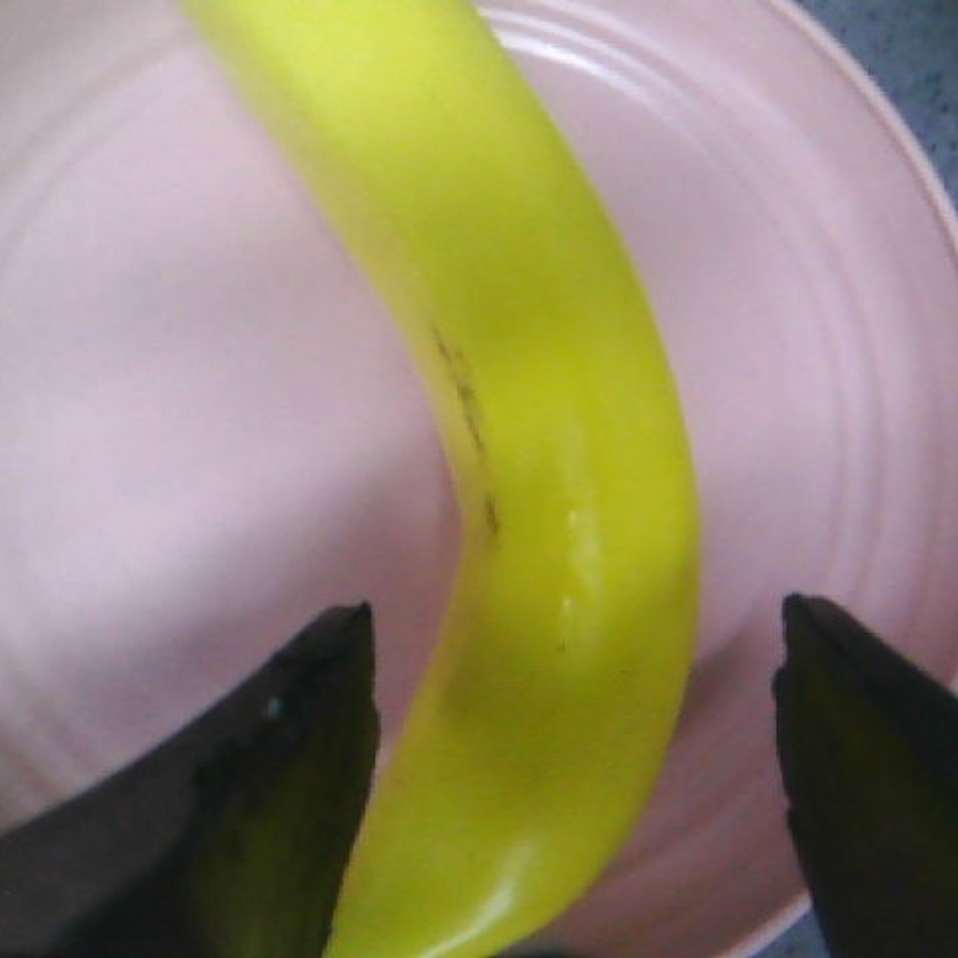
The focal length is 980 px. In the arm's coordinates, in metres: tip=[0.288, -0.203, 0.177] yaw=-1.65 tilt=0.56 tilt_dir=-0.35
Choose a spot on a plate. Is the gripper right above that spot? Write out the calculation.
Plate: at (192, 460)
Spot straight below the gripper: (551, 707)
Error right in the image ≈ -0.056 m
Error up in the image ≈ 0.037 m
Image right, in the arm's axes = (cos(yaw), sin(yaw)) = (cos(-1.65), sin(-1.65)) = (-0.079, -0.997)
Image up, in the arm's axes = (-sin(yaw), cos(yaw)) = (0.997, -0.079)
Move = error right · image right + error up · image up = -0.056 · (-0.079, -0.997) + 0.037 · (0.997, -0.079) = (0.041, 0.053) m
New position = tip + move = (0.288, -0.203) + (0.041, 0.053) = (0.329, -0.150) m
Length of the move = √(0.041² + 0.053²) = 0.067 m
Lined up (within 0.02 m)? 0.067 ≥ 0.02, so no
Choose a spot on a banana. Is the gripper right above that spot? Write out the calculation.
Banana: at (414, 130)
Spot straight below the gripper: (551, 707)
Error right in the image ≈ -0.023 m
Error up in the image ≈ 0.077 m
Image right, in the arm's axes = (cos(yaw), sin(yaw)) = (cos(-1.65), sin(-1.65)) = (-0.079, -0.997)
Image up, in the arm's axes = (-sin(yaw), cos(yaw)) = (0.997, -0.079)
Move = error right · image right + error up · image up = -0.023 · (-0.079, -0.997) + 0.077 · (0.997, -0.079) = (0.079, 0.017) m
New position = tip + move = (0.288, -0.203) + (0.079, 0.017) = (0.367, -0.186) m
Length of the move = √(0.079² + 0.017²) = 0.081 m
Lined up (within 0.02 m)? 0.081 ≥ 0.02, so no
